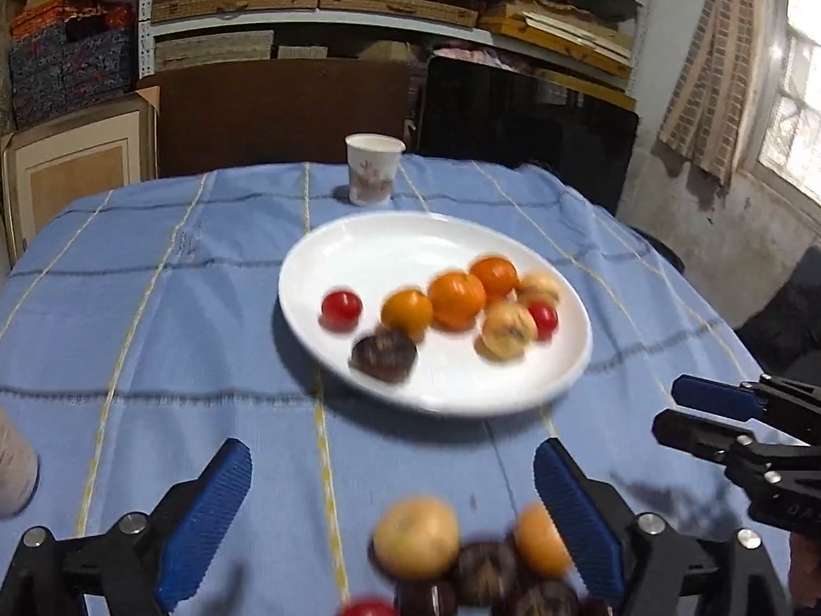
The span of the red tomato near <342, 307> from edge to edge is 0.028 meters.
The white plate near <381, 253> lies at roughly 0.371 meters from the camera.
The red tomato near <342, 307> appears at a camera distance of 0.277 meters.
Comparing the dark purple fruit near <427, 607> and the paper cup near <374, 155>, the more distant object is the paper cup.
